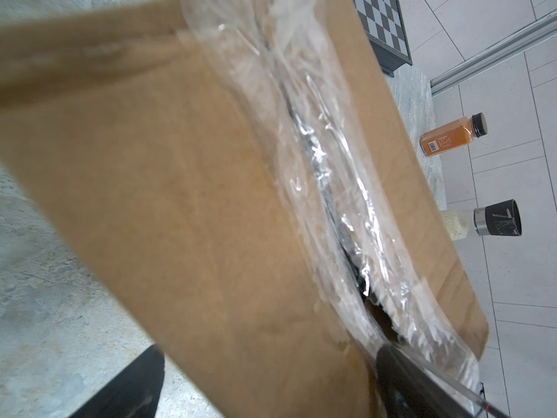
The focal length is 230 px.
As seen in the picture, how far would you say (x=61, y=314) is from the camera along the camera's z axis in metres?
0.138

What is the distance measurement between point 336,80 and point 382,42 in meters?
0.432

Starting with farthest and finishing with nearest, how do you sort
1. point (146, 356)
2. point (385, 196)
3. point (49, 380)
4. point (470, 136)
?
point (470, 136) > point (49, 380) > point (385, 196) > point (146, 356)

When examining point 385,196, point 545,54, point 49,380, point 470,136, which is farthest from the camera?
point 545,54

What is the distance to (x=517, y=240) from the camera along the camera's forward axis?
55.4 centimetres

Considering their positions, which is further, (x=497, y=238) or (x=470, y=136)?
(x=497, y=238)

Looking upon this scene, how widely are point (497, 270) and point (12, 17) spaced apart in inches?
33.63

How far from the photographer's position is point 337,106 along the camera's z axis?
8.6 cm

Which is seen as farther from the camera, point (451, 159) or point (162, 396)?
point (451, 159)

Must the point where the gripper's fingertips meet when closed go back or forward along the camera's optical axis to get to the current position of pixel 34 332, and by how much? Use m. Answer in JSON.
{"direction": "forward", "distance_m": 0.039}

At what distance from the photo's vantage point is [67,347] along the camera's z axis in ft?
0.448

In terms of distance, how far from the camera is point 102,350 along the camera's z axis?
147mm

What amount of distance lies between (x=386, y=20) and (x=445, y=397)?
552mm

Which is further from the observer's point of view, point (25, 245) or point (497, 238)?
point (497, 238)

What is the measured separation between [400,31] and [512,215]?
376 mm

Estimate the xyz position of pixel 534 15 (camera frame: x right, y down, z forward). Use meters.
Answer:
(0.545, -0.385, 0.549)

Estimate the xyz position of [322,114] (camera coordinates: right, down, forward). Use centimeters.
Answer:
(1.5, -3.0, 8.3)

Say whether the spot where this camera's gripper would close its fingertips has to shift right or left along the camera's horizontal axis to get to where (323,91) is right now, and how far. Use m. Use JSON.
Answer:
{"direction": "right", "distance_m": 0.020}

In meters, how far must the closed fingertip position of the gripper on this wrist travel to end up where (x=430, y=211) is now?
0.106

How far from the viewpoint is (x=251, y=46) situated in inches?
2.74

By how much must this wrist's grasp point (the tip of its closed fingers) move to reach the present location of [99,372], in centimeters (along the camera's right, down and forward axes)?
(-11.4, 4.5, 5.3)

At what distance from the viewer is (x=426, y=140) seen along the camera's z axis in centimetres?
54.9

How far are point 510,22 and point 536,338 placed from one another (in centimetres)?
64.4

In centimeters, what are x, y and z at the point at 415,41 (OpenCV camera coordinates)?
(32.4, -37.0, 59.2)

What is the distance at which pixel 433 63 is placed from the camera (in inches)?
25.80

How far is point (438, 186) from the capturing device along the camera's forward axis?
58.9cm
